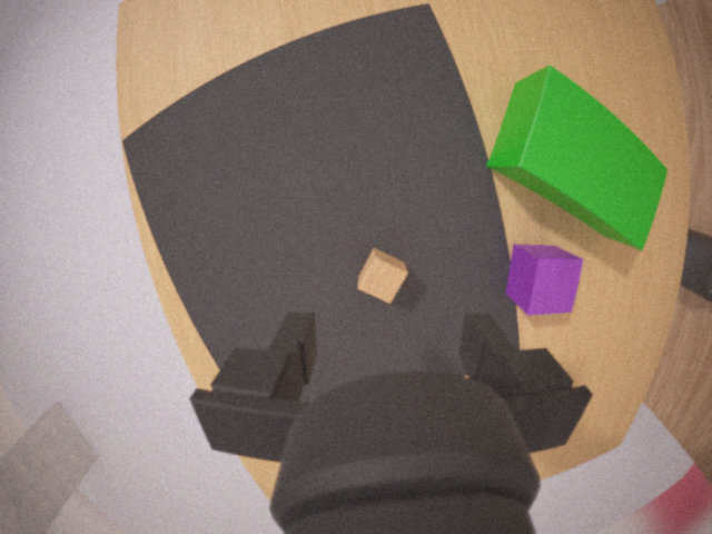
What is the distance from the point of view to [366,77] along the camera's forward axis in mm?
183

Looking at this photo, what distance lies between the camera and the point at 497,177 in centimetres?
20.1

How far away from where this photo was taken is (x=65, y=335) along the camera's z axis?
1.087 meters

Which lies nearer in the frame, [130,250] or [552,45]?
[552,45]

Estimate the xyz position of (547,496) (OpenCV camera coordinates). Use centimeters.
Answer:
(135.7, 162.4, 137.6)

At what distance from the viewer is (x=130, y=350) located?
1.065m

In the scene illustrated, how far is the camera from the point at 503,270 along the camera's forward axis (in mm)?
223

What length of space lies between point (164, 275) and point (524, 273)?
30.0cm

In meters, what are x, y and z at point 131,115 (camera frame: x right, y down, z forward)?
(-0.199, -0.135, 0.191)

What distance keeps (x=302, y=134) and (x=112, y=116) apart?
1126 mm

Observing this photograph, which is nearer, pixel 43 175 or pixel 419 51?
pixel 419 51

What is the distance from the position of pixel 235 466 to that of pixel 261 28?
1.759 m

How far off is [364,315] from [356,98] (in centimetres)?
16.5

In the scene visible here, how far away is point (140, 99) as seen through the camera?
18.7cm

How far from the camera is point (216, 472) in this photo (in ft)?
4.304

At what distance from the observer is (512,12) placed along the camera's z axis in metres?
0.156

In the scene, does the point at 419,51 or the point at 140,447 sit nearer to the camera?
the point at 419,51
